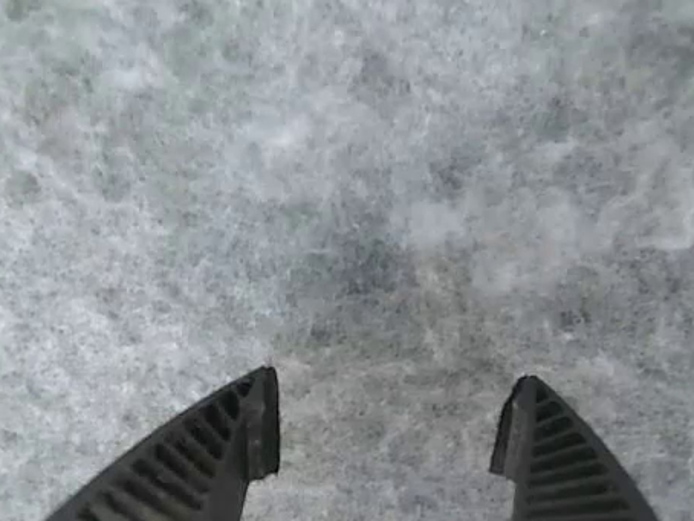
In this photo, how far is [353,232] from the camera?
0.458ft

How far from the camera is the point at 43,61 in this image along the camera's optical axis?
0.427ft

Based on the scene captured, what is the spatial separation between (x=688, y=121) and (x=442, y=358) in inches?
2.69

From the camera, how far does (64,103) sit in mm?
131

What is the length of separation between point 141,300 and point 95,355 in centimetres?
1.4

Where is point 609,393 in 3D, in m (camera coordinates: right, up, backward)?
(0.054, -0.028, -0.149)

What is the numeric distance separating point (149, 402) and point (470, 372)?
6.6 centimetres

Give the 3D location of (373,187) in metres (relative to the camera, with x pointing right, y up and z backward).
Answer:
(0.005, 0.015, -0.139)

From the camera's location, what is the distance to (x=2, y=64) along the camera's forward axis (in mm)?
130

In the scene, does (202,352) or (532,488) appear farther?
(202,352)

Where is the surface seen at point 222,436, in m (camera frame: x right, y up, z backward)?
(-0.020, -0.028, -0.109)

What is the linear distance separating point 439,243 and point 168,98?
0.061m

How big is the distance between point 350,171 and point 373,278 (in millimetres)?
22

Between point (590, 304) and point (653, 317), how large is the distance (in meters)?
0.014

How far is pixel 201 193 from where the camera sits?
0.136 meters

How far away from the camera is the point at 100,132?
132mm

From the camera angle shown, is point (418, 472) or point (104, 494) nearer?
point (104, 494)

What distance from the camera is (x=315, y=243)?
139 mm

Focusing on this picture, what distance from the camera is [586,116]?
14.3 centimetres

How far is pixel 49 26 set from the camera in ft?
0.426
